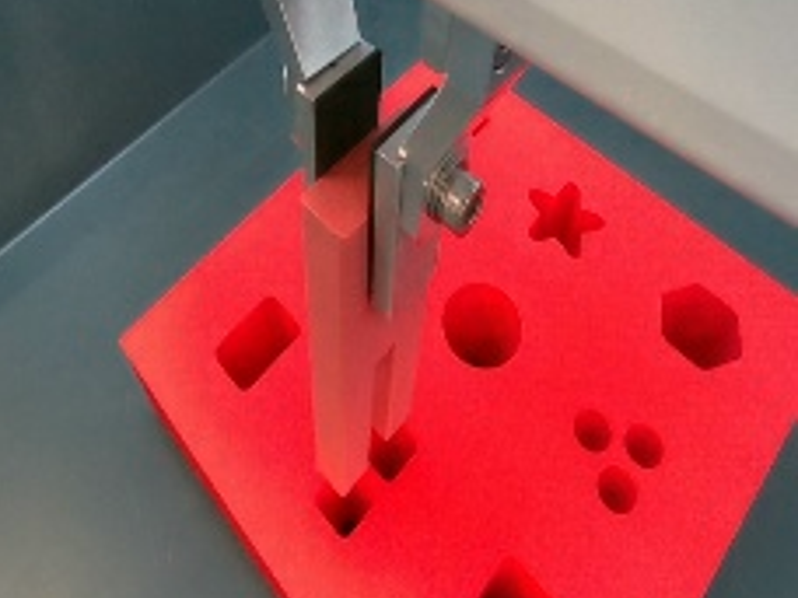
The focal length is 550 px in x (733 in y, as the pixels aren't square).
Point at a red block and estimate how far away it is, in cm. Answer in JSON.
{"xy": [607, 393], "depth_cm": 22.6}
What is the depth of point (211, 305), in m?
0.26
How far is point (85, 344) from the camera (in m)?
0.31
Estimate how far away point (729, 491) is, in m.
0.21
